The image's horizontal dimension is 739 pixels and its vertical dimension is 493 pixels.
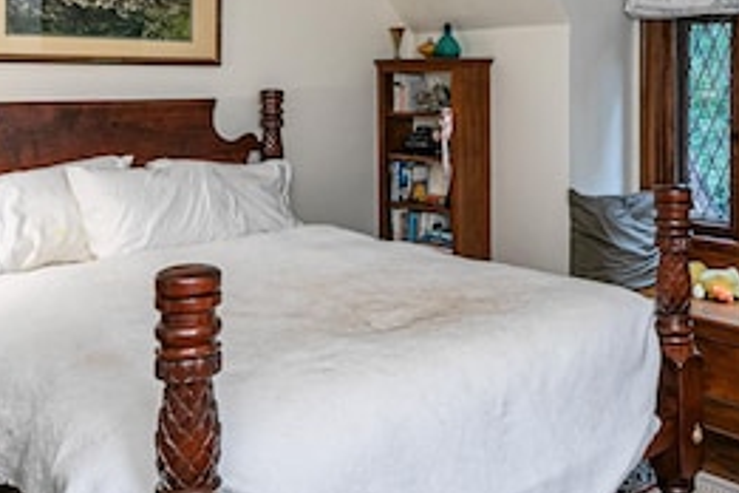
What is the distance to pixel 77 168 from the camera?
3.97 metres

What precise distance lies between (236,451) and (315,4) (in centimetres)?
341

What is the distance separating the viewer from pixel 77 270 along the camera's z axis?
353 cm

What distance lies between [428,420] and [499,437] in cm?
24

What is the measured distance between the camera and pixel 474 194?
484cm

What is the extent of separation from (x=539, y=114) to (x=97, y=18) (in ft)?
6.42

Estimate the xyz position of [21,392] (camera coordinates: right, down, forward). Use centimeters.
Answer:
(-82, 35, 249)

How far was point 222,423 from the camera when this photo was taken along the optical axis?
2.02 metres

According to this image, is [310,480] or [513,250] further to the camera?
[513,250]

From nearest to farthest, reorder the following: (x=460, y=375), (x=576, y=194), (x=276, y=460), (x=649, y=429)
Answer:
(x=276, y=460), (x=460, y=375), (x=649, y=429), (x=576, y=194)

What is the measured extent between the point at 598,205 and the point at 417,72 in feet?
3.74

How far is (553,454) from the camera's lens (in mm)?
2498

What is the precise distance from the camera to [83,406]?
221 centimetres

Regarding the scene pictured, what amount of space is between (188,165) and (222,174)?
14 centimetres

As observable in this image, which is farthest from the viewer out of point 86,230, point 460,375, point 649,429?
point 86,230

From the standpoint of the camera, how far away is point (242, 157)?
183 inches

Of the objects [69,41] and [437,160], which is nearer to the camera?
[69,41]

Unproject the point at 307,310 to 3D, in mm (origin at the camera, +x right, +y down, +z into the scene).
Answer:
(-170, 181, 2905)

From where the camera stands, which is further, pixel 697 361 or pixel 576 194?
pixel 576 194

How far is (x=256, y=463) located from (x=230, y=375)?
361 mm

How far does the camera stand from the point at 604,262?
441 centimetres

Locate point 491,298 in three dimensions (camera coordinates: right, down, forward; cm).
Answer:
(35, 15, 289)

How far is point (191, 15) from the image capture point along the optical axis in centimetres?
451
